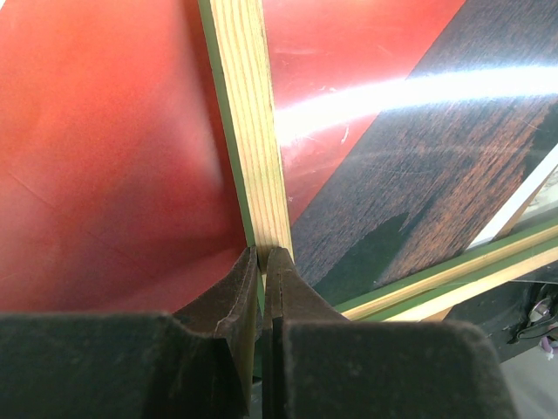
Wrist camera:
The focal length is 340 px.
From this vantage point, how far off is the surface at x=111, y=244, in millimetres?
About 138 mm
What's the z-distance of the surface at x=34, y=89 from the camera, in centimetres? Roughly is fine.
About 11 cm
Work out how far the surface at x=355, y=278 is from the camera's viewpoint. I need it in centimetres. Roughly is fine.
About 21 cm
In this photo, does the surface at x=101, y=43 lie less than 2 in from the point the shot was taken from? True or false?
False
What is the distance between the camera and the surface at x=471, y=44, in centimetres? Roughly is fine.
About 17 cm
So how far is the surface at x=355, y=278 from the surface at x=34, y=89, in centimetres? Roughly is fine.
About 18 cm
